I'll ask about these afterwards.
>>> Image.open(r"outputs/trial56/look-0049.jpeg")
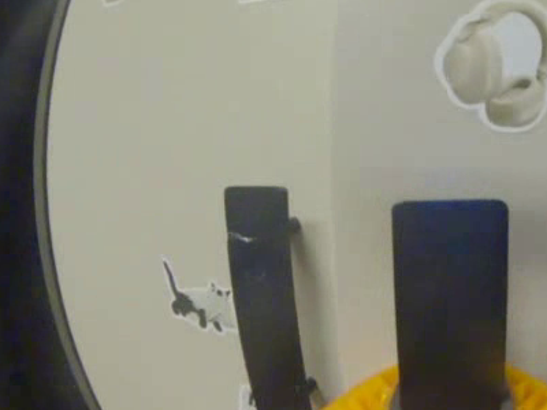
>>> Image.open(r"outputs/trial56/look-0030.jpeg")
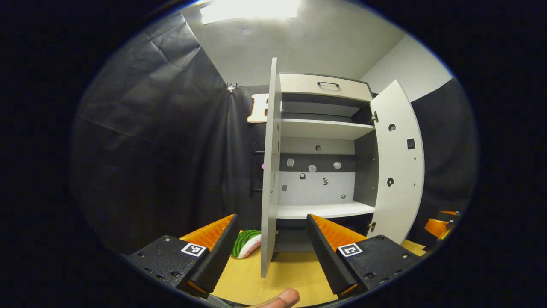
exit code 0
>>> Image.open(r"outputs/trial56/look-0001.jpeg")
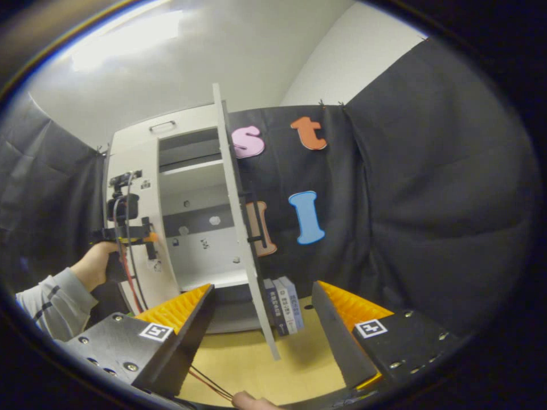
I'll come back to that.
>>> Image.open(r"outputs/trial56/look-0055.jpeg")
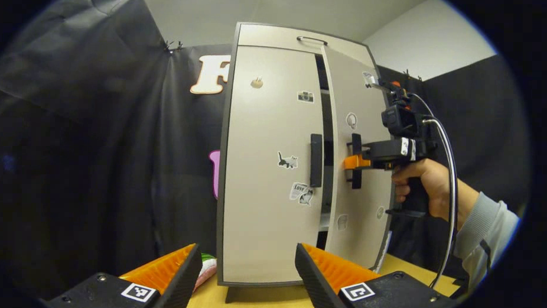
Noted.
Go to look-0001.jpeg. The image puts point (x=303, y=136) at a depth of 1039 mm.
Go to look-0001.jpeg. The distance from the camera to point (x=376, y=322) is 68 mm.
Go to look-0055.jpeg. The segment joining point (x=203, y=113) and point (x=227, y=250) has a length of 713 mm.
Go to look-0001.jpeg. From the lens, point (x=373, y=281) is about 908 mm away.
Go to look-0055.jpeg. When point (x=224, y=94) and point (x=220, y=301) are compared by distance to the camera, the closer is point (x=220, y=301).
